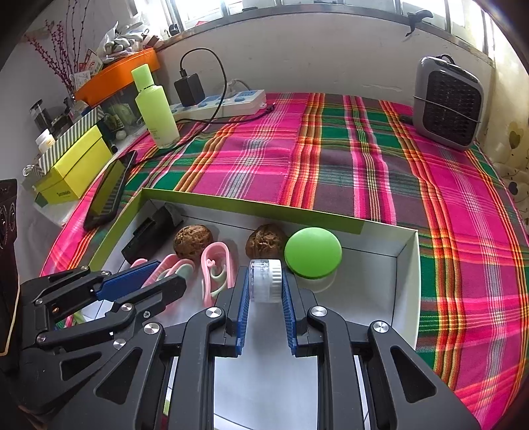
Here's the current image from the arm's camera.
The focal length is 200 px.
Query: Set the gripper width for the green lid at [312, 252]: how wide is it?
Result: 1.3 in.
